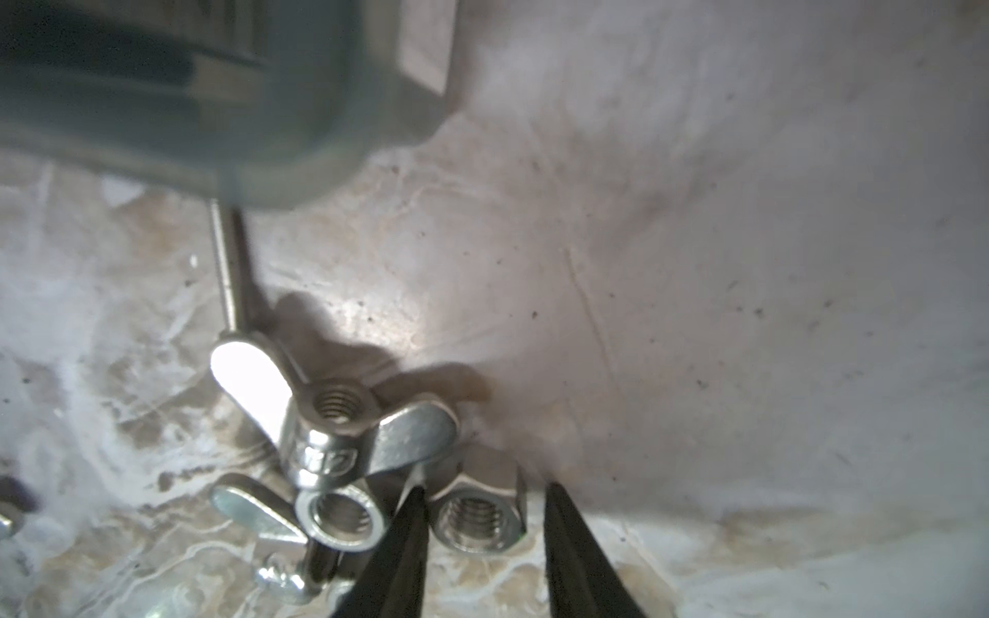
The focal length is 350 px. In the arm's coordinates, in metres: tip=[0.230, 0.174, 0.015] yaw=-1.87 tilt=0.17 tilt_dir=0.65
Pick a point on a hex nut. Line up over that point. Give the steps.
Hex nut: pixel (475, 485)
Going straight down, the gripper lands at: (483, 505)
Error right in the image ≈ -0.002 m
Error up in the image ≈ 0.012 m
Image right, in the arm's axes = (cos(yaw), sin(yaw)) = (cos(-1.87), sin(-1.87)) = (-0.295, -0.956)
Image up, in the arm's axes = (-sin(yaw), cos(yaw)) = (0.956, -0.295)
Move = error right × image right + error up × image up = -0.002 × (-0.295, -0.956) + 0.012 × (0.956, -0.295) = (0.012, -0.002) m
New position = tip + move = (0.230, 0.174) + (0.012, -0.002) = (0.242, 0.172) m
Distance to move = √(0.012² + (-0.002)²) = 0.012 m
Lined up to begin with (within 0.02 m)? 0.012 < 0.02, so yes
